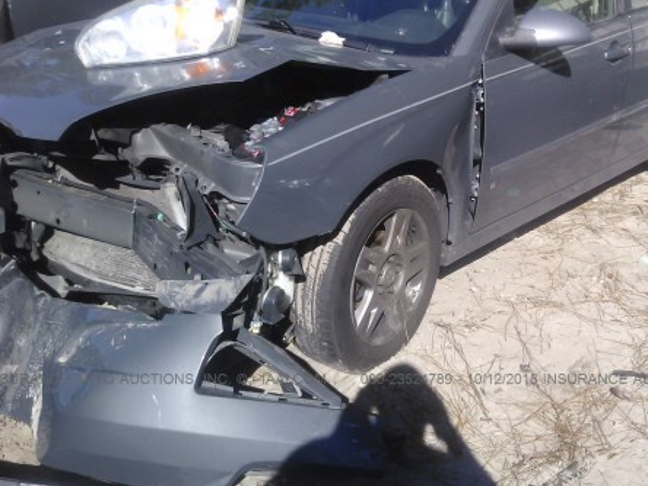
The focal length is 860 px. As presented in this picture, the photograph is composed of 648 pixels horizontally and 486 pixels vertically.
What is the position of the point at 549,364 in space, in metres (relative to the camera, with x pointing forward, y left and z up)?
(3.68, -0.96, -0.52)

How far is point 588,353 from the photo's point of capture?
3768 millimetres

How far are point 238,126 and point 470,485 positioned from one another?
62.8 inches

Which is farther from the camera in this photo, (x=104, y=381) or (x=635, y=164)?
(x=635, y=164)

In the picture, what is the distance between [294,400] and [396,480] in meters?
0.48

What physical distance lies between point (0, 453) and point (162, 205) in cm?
104

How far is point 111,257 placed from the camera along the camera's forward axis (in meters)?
3.37

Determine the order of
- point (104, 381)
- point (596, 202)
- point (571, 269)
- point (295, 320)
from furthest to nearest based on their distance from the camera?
point (596, 202) → point (571, 269) → point (295, 320) → point (104, 381)

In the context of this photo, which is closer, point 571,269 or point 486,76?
point 486,76

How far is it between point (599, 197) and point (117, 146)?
11.0ft

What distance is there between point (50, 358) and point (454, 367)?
1631 mm

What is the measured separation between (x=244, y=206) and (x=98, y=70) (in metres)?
0.79

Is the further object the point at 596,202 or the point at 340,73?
the point at 596,202

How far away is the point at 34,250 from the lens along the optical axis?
341cm

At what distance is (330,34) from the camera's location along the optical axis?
365 centimetres

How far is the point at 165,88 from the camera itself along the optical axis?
113 inches

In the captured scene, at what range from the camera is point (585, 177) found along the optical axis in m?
4.41

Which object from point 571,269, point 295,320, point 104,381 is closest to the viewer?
point 104,381

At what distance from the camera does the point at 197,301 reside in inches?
110

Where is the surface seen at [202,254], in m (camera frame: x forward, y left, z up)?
(2.94, 0.41, -0.04)

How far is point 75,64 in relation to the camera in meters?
3.20

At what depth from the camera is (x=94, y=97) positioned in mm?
2881

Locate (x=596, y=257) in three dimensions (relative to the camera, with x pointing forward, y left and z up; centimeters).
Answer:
(462, -146, -8)
